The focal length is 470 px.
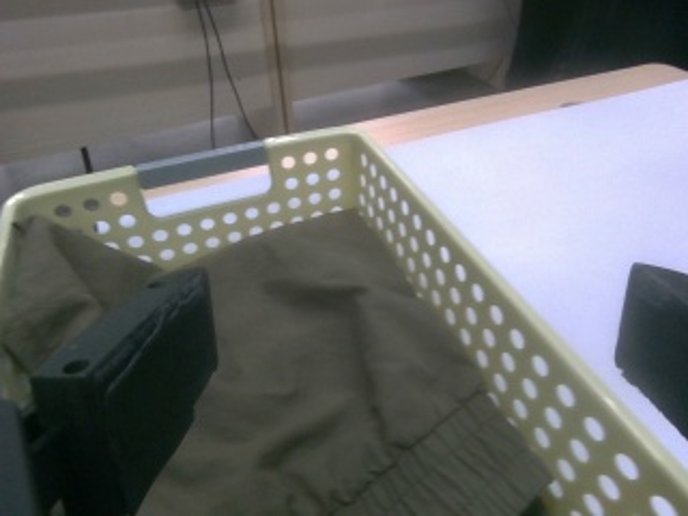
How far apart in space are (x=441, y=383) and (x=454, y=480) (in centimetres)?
4.5

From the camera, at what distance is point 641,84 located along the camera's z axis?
61.7 cm

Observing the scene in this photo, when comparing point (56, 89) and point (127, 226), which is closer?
point (127, 226)

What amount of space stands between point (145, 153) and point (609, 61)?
5.071 ft

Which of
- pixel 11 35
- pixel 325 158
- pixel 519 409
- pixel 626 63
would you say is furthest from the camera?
pixel 626 63

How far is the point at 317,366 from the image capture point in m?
0.248

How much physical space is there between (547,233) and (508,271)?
6.0cm

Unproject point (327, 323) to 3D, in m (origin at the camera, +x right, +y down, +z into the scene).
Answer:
(-0.009, 0.037, 0.263)

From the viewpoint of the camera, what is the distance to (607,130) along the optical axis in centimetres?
48.0

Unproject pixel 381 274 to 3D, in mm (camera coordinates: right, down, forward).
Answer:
(23, 10, 282)

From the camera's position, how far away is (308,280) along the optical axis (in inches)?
10.85

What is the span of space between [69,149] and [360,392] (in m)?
1.339

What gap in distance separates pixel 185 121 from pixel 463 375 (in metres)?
1.339

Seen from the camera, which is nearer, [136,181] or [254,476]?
[254,476]

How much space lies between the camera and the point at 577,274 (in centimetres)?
32.4

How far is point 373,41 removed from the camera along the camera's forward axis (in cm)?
152.9

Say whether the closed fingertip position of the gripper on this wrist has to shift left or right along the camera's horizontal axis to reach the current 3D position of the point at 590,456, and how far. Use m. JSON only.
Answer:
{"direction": "right", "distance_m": 0.075}

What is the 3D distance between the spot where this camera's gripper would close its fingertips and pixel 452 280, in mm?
127

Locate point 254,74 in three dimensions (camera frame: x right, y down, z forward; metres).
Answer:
(-0.264, -0.548, 1.405)

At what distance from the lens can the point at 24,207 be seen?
0.851ft

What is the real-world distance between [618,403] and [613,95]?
57.7cm

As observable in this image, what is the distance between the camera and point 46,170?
1659 millimetres

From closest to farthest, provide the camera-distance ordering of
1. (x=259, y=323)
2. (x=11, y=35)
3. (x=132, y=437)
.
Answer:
1. (x=132, y=437)
2. (x=259, y=323)
3. (x=11, y=35)

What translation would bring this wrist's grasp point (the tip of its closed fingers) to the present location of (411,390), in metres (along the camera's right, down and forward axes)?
(0.016, 0.055, 0.105)

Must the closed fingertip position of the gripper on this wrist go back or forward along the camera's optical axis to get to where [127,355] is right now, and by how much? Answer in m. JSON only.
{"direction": "back", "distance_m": 0.045}

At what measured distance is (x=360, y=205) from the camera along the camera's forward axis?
335mm

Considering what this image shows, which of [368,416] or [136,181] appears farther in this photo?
[136,181]
